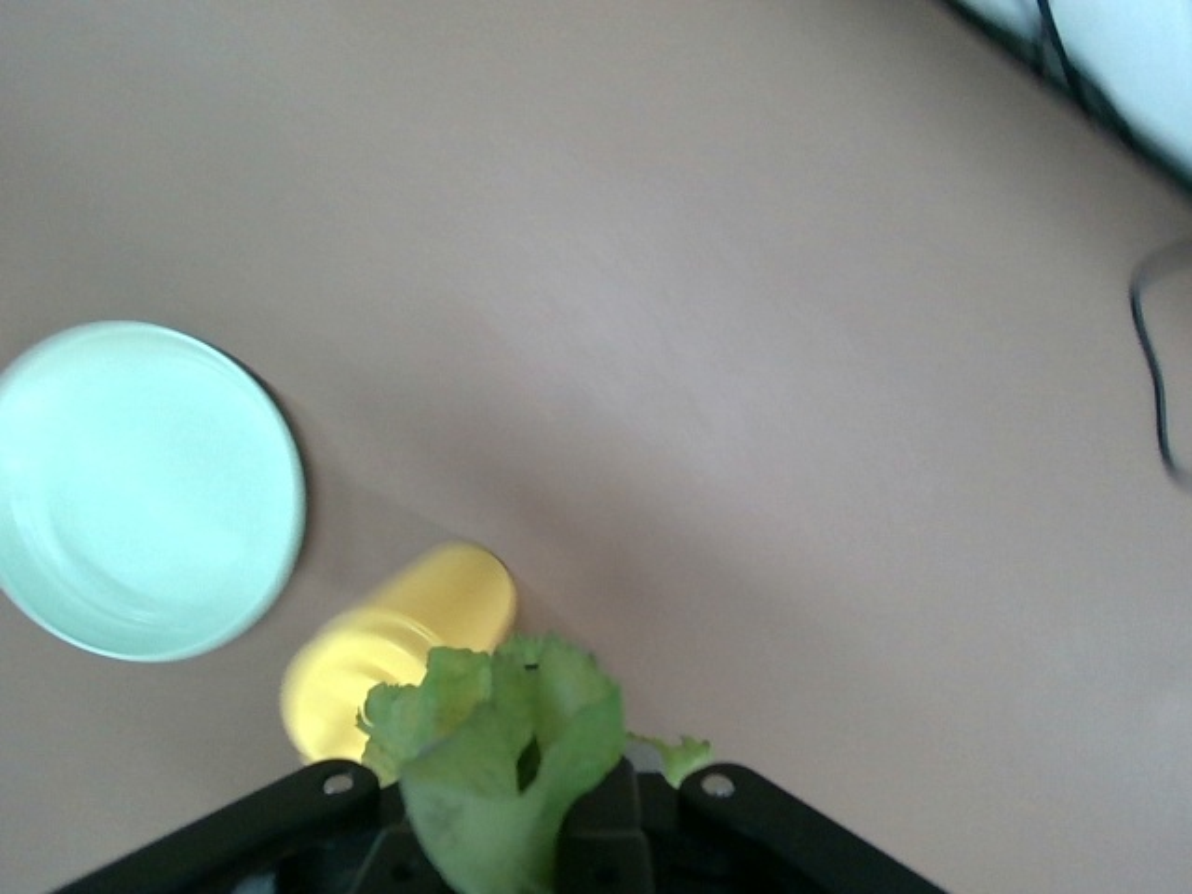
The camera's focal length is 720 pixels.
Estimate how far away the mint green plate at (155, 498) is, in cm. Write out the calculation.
Physical size ≈ 19.8 cm
Edge pixels: (152, 326), (152, 660)
Size in pixels = 660 - 326 = 334 px
Depth = focal length * physical size / size in pixels = 720 * 19.8 / 334 = 42.7 cm
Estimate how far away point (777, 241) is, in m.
0.420
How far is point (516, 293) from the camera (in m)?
0.428
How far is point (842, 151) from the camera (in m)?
0.416
